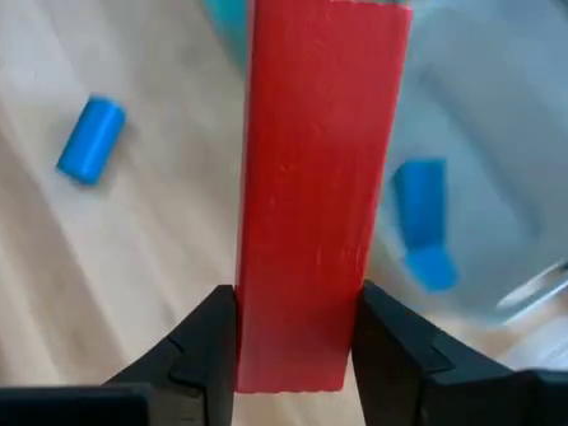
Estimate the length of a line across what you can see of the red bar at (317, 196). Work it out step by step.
Physical span ~ 2.8 cm
Edge pixels: (245, 193), (377, 200)
Apparent span = sqrt((377 - 245)**2 + (200 - 193)**2) = 132 px
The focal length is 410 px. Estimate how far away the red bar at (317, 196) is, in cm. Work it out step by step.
Distance = focal length * physical span / apparent span = 410 * 2.8 / 132 = 8.7 cm
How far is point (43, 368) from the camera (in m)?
0.285
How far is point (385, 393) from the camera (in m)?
0.070
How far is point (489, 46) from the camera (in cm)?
32.7
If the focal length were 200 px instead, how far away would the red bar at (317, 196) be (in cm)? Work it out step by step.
Distance = focal length * physical span / apparent span = 200 * 2.8 / 132 = 4.2 cm
